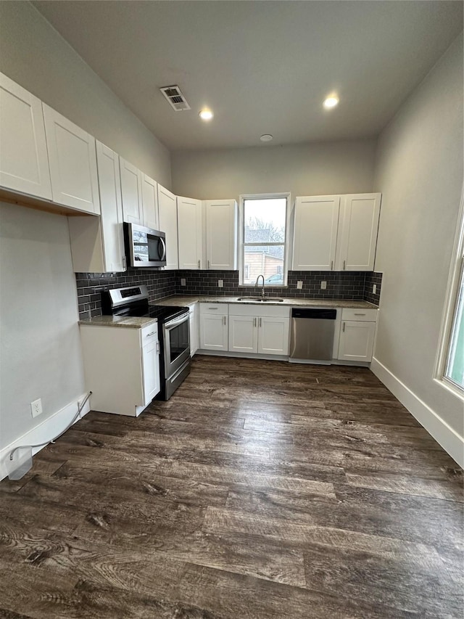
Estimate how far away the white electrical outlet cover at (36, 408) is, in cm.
190.4
